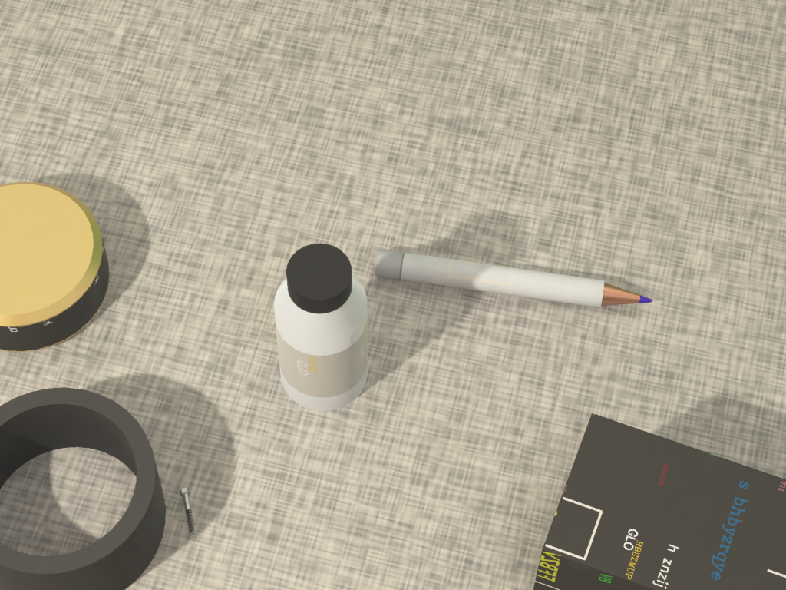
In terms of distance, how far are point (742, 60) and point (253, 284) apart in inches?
12.07

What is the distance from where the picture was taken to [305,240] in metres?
0.938

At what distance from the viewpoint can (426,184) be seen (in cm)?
95.6

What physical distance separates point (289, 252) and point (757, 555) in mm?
299

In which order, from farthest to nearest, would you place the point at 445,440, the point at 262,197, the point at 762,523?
the point at 262,197
the point at 445,440
the point at 762,523

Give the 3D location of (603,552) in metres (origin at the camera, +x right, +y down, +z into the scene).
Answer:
(0.092, 0.112, 0.774)

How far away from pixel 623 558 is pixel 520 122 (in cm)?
29.4

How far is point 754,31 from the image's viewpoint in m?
1.010

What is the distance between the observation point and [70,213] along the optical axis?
2.963 ft

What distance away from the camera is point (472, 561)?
849mm

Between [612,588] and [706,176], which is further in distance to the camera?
[706,176]

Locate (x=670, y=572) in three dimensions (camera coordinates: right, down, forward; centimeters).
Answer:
(12.0, 12.0, 77.0)

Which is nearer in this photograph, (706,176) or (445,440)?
(445,440)

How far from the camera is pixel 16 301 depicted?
87.7cm

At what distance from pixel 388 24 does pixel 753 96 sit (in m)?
0.209

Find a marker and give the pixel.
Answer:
(501, 280)

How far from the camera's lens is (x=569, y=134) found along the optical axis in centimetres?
97.3

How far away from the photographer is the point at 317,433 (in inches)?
34.72
